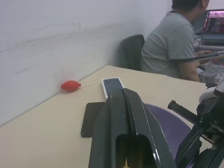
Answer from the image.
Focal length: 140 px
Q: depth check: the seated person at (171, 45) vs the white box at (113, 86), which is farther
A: The seated person, by depth.
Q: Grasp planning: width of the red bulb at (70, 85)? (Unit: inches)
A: Around 2.0 in across.
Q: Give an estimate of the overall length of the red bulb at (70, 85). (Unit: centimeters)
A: 8.5 cm.
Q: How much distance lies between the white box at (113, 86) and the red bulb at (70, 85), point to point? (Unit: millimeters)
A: About 185 mm apart.
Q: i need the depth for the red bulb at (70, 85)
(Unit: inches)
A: Roughly 23.8 in from the viewpoint.
